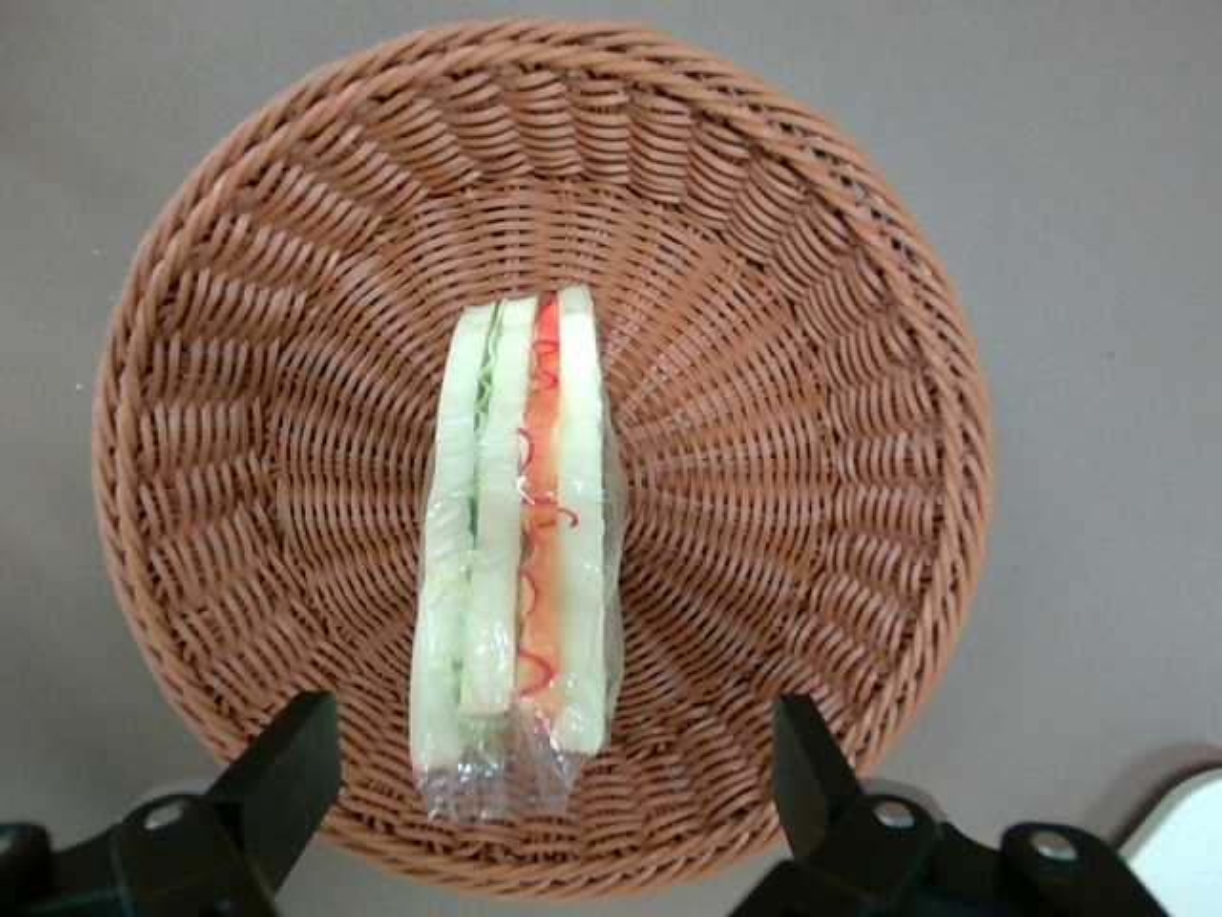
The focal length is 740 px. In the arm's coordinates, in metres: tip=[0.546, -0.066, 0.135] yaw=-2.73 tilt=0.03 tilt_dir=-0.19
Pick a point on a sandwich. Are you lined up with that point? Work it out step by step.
Sandwich: at (514, 574)
Going straight down, the gripper lands at: (568, 669)
Offset right in the image ≈ -0.015 m
Offset up in the image ≈ 0.021 m
Image right, in the arm's axes = (cos(yaw), sin(yaw)) = (cos(-2.73), sin(-2.73)) = (-0.916, -0.400)
Image up, in the arm's axes = (-sin(yaw), cos(yaw)) = (0.400, -0.916)
Move = offset right × image right + offset up × image up = -0.015 × (-0.916, -0.400) + 0.021 × (0.400, -0.916) = (0.022, -0.013) m
New position = tip + move = (0.546, -0.066) + (0.022, -0.013) = (0.568, -0.079) m
Distance to move = √(0.022² + (-0.013)²) = 0.026 m
Lined up (within 0.02 m)? 0.026 ≥ 0.02, so no
